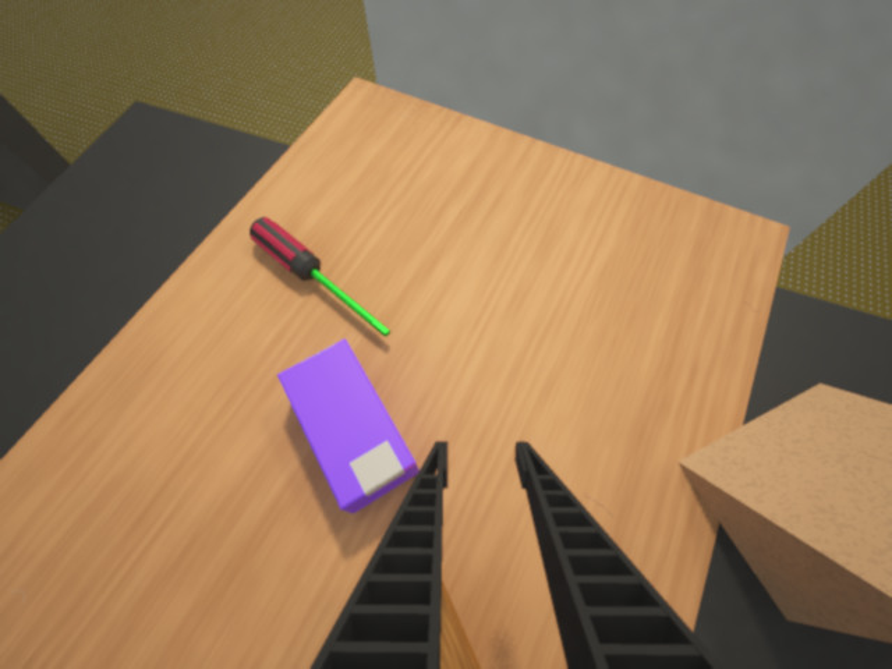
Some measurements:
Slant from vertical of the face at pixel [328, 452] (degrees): 90
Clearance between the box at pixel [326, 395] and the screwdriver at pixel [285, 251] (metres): 0.016
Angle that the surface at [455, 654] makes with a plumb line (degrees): 90
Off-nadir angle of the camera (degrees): 26
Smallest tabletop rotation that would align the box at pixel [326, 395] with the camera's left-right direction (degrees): 58
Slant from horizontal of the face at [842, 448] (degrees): 48
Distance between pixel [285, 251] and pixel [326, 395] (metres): 0.092
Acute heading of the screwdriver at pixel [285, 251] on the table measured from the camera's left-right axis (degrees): 41
